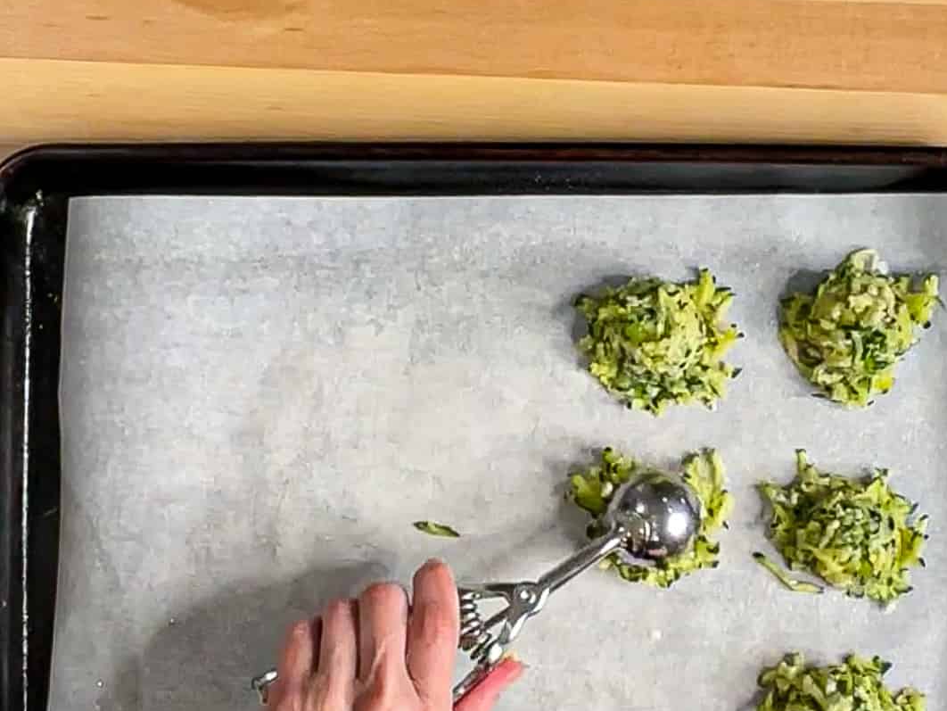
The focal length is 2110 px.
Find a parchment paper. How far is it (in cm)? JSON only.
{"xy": [477, 433], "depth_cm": 90.7}
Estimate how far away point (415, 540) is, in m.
0.907
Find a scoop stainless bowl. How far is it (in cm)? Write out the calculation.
Pixel: (654, 516)
Endpoints: (621, 544), (691, 489)
Size in pixels = sqrt((691 - 621)^2 + (544 - 489)^2) = 89 px
Real size: about 3.8 cm
Distance = focal length * real size / size in pixels = 2110 * 3.8 / 89 = 90.1 cm
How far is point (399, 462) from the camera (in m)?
0.907
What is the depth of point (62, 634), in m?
0.902
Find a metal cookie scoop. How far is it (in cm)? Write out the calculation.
Pixel: (627, 529)
Endpoints: (261, 697), (695, 494)
Size in pixels = sqrt((695 - 261)^2 + (697 - 494)^2) = 479 px
Real size: about 20.0 cm
Distance = focal length * real size / size in pixels = 2110 * 20.0 / 479 = 88.1 cm
